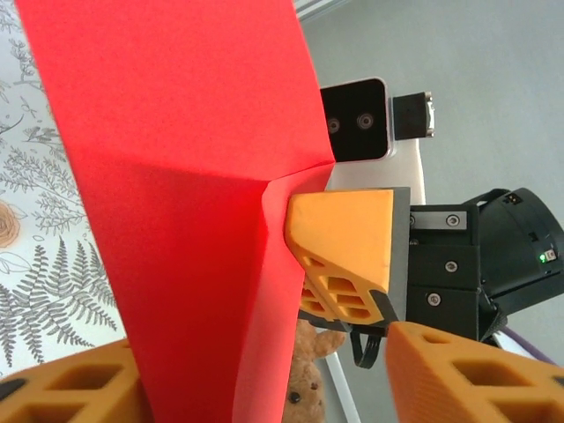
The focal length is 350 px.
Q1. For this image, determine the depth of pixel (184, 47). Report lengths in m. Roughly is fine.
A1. 0.07 m

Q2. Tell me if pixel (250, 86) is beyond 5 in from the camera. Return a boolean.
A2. false

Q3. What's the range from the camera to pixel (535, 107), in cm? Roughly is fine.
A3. 60 cm

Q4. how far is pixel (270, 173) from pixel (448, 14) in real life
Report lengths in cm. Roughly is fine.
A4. 74 cm

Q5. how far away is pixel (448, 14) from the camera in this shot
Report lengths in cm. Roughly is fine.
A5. 65 cm

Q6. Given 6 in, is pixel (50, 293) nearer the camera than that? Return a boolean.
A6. false

